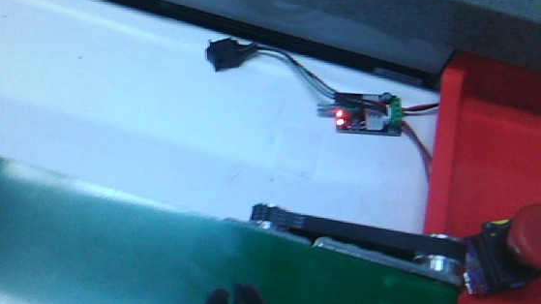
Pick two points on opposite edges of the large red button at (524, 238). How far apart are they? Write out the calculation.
Real span ≈ 2.8 cm
Edge pixels: (524, 207), (524, 261)
Apparent span = 261 - 207 = 54 px
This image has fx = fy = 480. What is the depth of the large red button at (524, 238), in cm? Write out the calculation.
Distance = focal length · real span / apparent span = 480 · 2.8 / 54 = 24.9 cm
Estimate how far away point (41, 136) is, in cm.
34.9
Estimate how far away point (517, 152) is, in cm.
35.0
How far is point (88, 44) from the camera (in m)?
0.38
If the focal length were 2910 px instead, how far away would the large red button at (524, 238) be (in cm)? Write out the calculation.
Distance = focal length · real span / apparent span = 2910 · 2.8 / 54 = 150.9 cm
